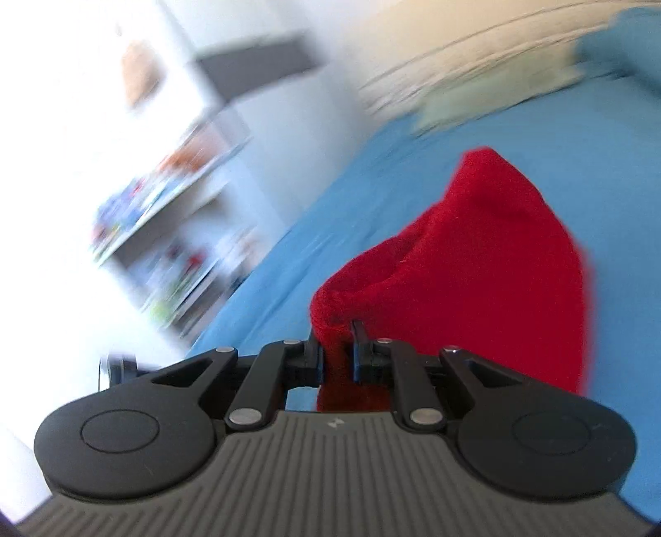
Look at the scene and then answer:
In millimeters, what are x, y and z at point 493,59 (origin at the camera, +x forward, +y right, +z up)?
(973, 676, 888)

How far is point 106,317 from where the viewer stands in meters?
0.869

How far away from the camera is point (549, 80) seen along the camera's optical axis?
73.7 centimetres

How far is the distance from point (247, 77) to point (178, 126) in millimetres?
404

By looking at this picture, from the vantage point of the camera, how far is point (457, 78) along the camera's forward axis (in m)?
1.013

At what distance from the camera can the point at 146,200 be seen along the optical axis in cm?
85.3

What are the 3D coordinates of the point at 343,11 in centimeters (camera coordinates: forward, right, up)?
(114.9, 3.6, 127.0)

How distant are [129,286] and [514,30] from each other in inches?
73.68

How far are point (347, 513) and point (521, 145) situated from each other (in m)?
0.743

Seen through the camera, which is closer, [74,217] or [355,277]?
[355,277]

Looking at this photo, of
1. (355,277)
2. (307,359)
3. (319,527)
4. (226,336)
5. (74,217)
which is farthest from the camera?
(74,217)

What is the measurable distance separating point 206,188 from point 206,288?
0.362 metres

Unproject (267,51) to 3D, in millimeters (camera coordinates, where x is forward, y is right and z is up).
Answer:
(1218, -335, 1053)

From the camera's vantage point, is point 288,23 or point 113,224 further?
point 288,23

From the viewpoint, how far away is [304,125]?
1470 mm

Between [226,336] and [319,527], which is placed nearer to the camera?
[319,527]

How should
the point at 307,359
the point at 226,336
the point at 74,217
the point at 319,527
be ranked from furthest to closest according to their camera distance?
the point at 74,217, the point at 226,336, the point at 307,359, the point at 319,527

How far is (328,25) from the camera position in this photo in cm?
122.8

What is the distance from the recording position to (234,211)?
1.053m

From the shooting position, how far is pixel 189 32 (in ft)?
2.944

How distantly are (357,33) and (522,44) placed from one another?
752 millimetres

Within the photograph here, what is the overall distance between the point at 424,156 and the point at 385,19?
32.93 inches

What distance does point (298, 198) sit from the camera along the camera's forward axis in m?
1.365
